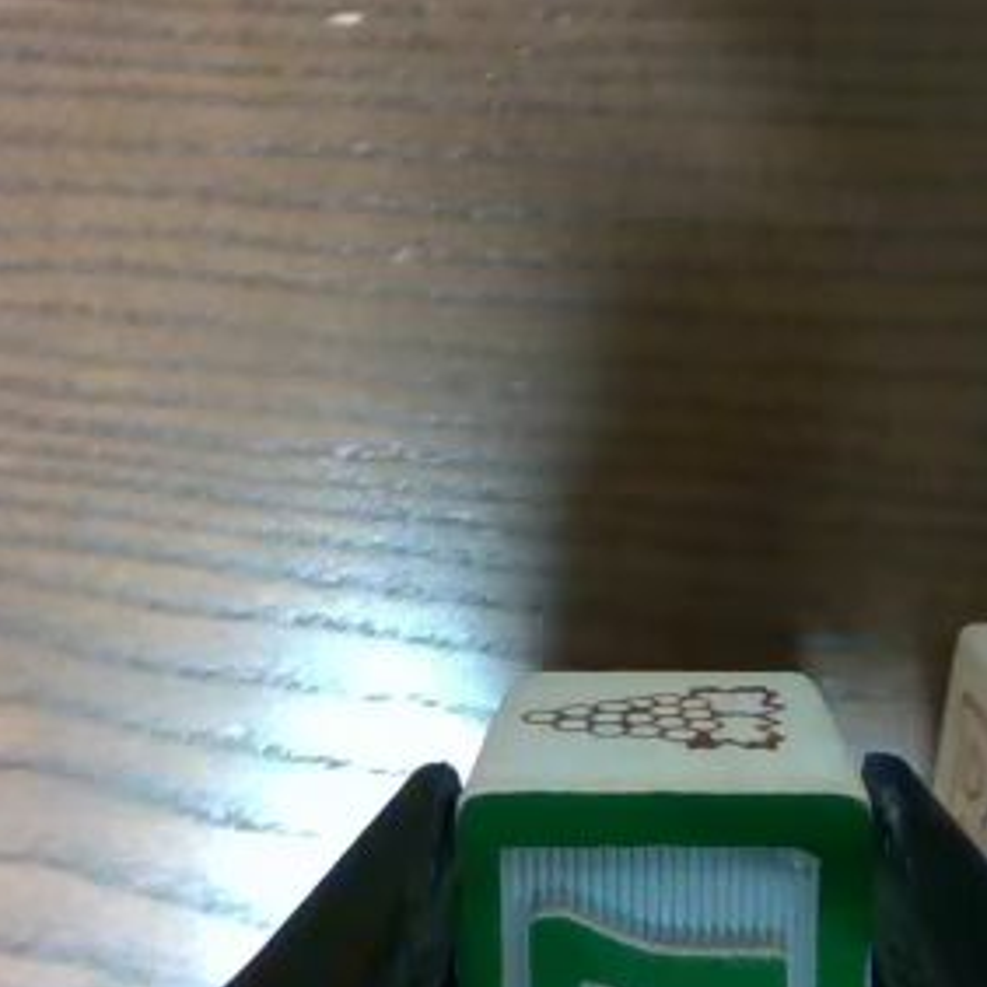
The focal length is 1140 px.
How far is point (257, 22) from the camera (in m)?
0.124
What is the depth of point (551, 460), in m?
0.126
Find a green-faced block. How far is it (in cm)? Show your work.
Location: (666, 820)
Edges: (463, 876), (866, 876)
Size in the image = 866 − 463 = 403 px
True size ≈ 2.8 cm
Depth = focal length × true size ÷ size in the image = 1140 × 2.8 ÷ 403 = 7.9 cm
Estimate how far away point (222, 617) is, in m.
0.130
